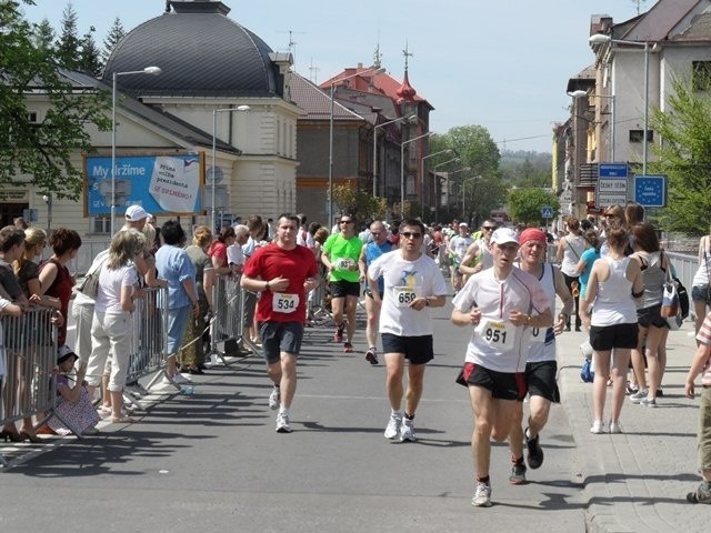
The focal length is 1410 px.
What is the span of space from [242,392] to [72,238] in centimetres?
376

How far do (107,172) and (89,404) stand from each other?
28.3 m

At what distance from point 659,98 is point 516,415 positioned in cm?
6959

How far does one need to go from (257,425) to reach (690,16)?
66.8m

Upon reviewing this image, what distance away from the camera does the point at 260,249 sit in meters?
12.4

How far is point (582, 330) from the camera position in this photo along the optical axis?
76.9 ft

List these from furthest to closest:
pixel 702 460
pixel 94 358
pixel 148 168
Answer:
pixel 148 168 > pixel 94 358 > pixel 702 460

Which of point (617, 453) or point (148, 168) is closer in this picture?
point (617, 453)

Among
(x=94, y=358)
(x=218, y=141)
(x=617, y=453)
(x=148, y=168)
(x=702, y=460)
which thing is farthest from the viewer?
(x=218, y=141)

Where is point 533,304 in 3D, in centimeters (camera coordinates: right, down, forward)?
(112, 24, 884)

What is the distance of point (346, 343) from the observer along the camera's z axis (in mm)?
20234

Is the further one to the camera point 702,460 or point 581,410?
point 581,410

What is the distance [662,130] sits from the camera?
4319 centimetres

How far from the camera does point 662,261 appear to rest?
1369 cm

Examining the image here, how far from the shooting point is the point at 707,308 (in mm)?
16344

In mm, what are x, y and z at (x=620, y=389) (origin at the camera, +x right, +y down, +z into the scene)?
(2154, 998, 11469)

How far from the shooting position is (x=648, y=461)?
10023 millimetres

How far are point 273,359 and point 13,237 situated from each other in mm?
2749

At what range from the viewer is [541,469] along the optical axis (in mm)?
10227

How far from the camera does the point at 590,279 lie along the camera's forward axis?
1186cm

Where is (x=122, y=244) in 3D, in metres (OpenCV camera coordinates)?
(-2.01, -0.19, 12.20)

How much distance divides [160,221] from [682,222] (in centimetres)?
3010

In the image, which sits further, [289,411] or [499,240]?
[289,411]
